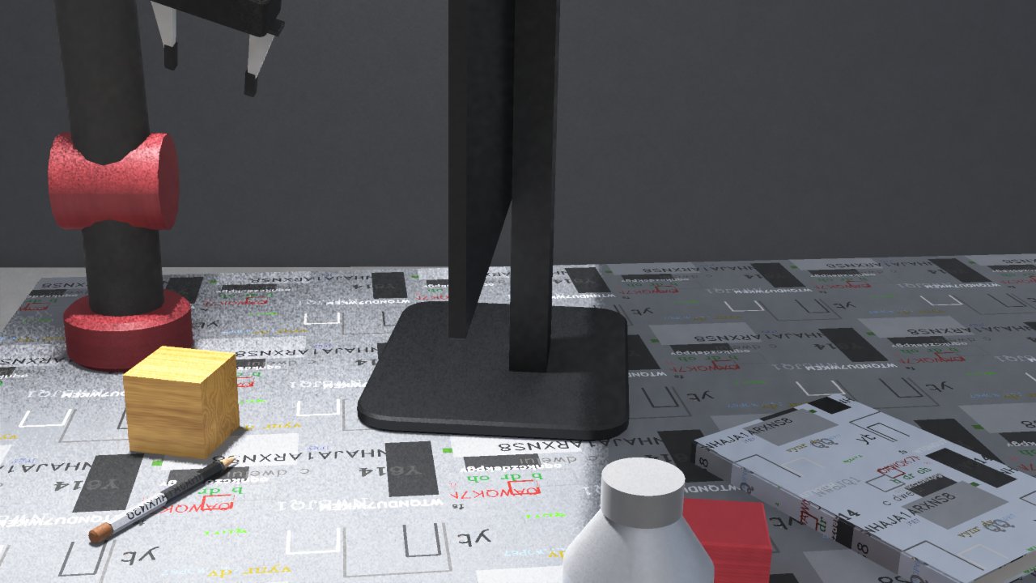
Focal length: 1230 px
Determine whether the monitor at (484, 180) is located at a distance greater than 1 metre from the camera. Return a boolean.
false

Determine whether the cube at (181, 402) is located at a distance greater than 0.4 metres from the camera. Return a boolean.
true

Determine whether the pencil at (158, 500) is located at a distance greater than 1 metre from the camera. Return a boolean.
false

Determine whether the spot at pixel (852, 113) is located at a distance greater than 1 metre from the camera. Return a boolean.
true

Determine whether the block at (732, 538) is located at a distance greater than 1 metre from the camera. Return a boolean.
false

